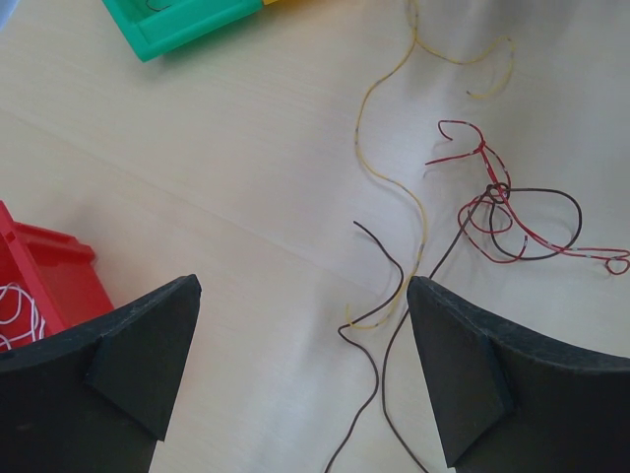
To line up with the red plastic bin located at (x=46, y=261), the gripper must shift left.
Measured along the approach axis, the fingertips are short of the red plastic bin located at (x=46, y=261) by 8 centimeters.
